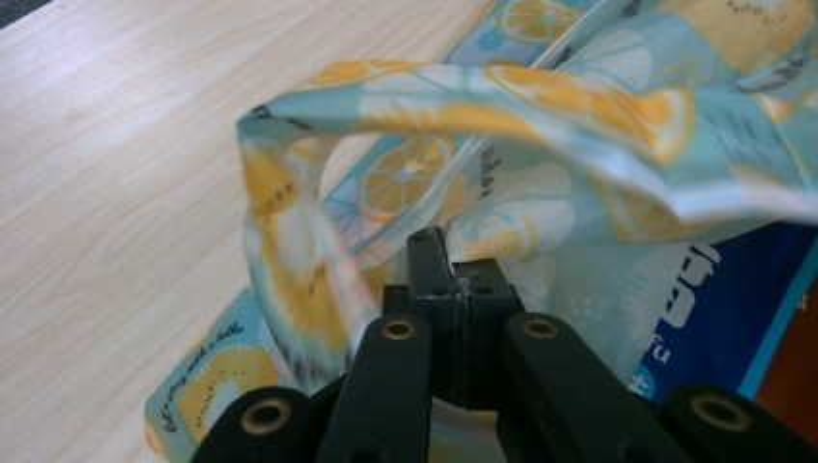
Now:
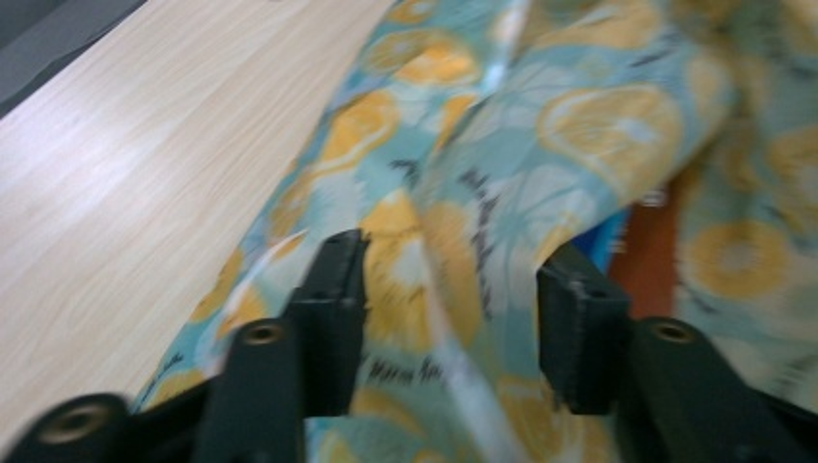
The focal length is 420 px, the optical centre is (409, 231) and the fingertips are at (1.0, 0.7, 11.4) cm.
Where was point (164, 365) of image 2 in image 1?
[218, 334]
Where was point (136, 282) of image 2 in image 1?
[188, 224]
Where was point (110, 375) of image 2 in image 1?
[146, 329]
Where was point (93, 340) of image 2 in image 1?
[130, 285]
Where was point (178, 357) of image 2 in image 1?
[237, 328]
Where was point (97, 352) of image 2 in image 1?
[133, 300]
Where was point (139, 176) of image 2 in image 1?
[204, 102]
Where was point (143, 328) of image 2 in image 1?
[191, 282]
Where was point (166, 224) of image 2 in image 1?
[231, 164]
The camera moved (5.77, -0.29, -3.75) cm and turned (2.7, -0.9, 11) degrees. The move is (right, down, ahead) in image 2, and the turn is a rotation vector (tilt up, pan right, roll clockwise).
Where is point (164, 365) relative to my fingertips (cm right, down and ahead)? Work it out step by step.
In image 1: (218, 334)
Lens distortion: small
With the camera's turn undone = (218, 334) rotated by (-2.7, 0.9, -11) degrees = (248, 389)
Parallax in x = 248 - 164 = 84 px
Pixels from centre = 248 - 409 = -161 px
Depth = (focal length · move right - pixels from centre · move ahead) / parallax = (420 · 5.77 - (-161) · (-3.75)) / 84 = (2423.4 - 603.75) / 84 = 1819.65 / 84 = 21.7 cm
Right of the camera ≈ -12.8 cm
Down from the camera ≈ 7.0 cm
Offset = (right, down, depth) - fingertips = (-12.8, 7.0, 21.7) - (1.0, 0.7, 11.4) = (-13.8, 6.3, 10.3) cm
If I closed now, would that point be between the fingertips? no
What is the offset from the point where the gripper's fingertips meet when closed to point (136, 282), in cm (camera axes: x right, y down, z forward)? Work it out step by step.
In image 1: (188, 224)
Lens distortion: small
With the camera's turn undone = (188, 224) rotated by (-2.7, 0.9, -11) degrees = (200, 285)
Parallax in x = 200 - 136 = 64 px
Pixels from centre = 200 - 409 = -209 px
Depth = (focal length · move right - pixels from centre · move ahead) / parallax = (420 · 5.77 - (-209) · (-3.75)) / 64 = (2423.4 - 783.75) / 64 = 1639.65 / 64 = 25.6 cm
Right of the camera ≈ -16.8 cm
Down from the camera ≈ 3.1 cm
Offset = (right, down, depth) - fingertips = (-16.8, 3.1, 25.6) - (1.0, 0.7, 11.4) = (-17.8, 2.4, 14.2) cm
If I closed now, would that point be between the fingertips? no
